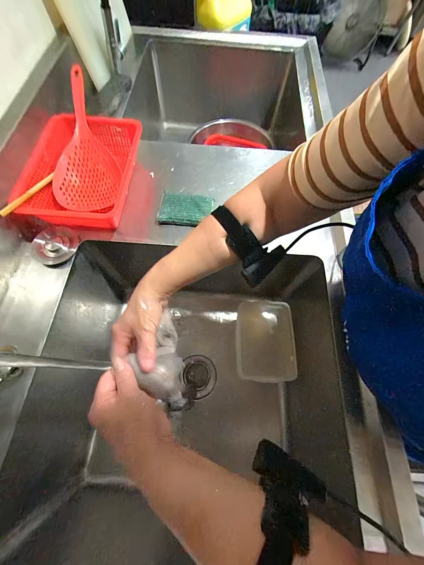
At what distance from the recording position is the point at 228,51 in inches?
34.38

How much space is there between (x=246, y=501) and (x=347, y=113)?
1.182 feet

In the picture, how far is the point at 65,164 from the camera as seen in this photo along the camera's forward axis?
47.3 centimetres

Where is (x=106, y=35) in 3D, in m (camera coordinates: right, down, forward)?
(-0.277, -0.650, 0.581)

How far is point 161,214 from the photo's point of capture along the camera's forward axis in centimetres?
46.6

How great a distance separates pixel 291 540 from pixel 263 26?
5.511ft

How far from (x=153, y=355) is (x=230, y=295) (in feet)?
1.419

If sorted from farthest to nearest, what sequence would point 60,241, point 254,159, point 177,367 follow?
point 254,159, point 60,241, point 177,367

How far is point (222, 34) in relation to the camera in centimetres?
83.7

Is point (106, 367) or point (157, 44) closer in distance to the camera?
point (106, 367)

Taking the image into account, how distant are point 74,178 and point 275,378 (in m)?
0.624

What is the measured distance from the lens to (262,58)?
90.4 centimetres

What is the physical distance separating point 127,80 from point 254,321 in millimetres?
805

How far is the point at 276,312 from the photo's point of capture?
0.594 m

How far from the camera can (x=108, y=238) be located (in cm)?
45.8

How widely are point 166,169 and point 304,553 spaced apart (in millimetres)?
645

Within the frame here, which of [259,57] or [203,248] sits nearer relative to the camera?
[203,248]

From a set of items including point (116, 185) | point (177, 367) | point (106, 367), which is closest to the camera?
point (106, 367)

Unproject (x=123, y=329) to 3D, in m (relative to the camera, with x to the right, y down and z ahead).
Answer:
(-0.121, 0.064, 0.302)

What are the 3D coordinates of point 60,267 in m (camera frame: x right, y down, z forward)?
(-0.300, -0.030, 0.436)

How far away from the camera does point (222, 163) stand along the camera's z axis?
55.3 cm

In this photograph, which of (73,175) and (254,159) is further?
(254,159)

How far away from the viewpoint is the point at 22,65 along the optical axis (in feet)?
1.553
